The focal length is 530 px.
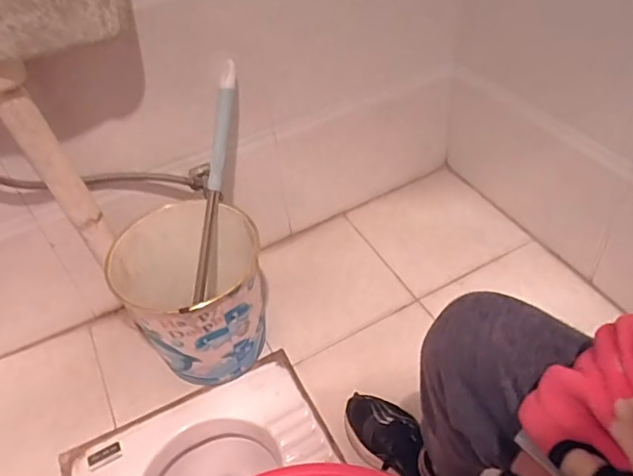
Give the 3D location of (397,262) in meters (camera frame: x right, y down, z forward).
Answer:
(0.184, 0.055, 1.195)

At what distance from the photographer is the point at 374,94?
44.84 inches

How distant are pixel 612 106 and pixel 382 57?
436 mm

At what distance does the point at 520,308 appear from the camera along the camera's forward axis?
1.447ft

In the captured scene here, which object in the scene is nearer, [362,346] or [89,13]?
[89,13]

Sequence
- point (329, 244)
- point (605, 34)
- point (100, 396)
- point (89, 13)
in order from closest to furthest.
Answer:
point (89, 13) → point (605, 34) → point (100, 396) → point (329, 244)

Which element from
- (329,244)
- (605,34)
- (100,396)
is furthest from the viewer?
(329,244)

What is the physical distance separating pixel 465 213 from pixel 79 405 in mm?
941

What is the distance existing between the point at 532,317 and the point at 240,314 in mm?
547

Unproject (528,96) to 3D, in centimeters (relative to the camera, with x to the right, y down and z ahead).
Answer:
(43.4, -28.9, 108.2)

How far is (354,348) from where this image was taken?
1.025 meters

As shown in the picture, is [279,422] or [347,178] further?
[347,178]

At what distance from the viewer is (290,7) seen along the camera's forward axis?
929mm

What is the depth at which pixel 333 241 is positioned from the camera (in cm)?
123.5

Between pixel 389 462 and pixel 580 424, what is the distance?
48.8 cm

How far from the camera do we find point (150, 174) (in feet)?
3.257

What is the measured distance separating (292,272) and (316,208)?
0.208m

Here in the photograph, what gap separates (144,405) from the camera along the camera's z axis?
985mm

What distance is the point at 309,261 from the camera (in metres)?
1.192

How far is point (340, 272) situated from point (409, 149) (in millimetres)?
388

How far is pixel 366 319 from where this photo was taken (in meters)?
1.111

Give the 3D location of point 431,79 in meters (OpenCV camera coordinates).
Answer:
(0.257, -0.353, 1.181)

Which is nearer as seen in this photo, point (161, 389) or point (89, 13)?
point (89, 13)
